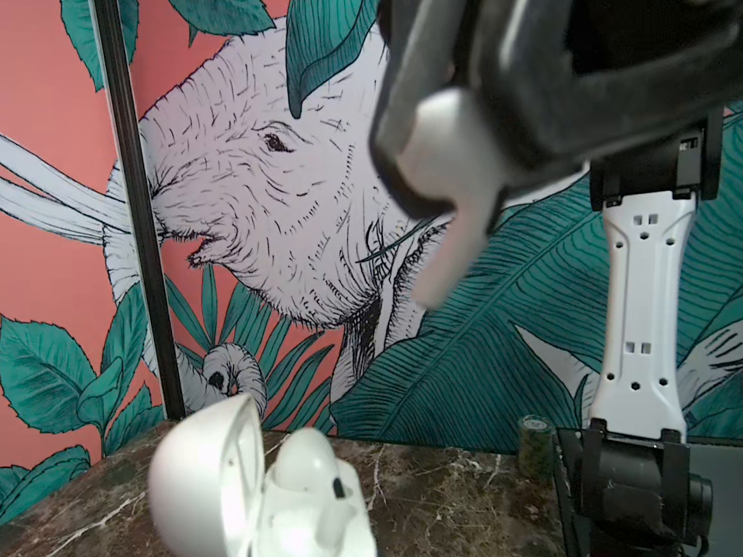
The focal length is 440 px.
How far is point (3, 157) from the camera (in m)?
0.697
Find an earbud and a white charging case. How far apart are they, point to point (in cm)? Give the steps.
Earbud: pixel (311, 461), depth ~ 8.6 cm
White charging case: pixel (233, 518), depth ~ 7.3 cm
Gap in the image plane ~ 1.4 cm
Depth gap = 8.6 - 7.3 = 1.3 cm
Straight-line distance = sqrt(gap in the image plane**2 + depth gap**2) = sqrt(1.4**2 + 1.3**2) = 1.9 cm
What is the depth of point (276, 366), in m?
0.870
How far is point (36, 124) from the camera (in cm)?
74.7
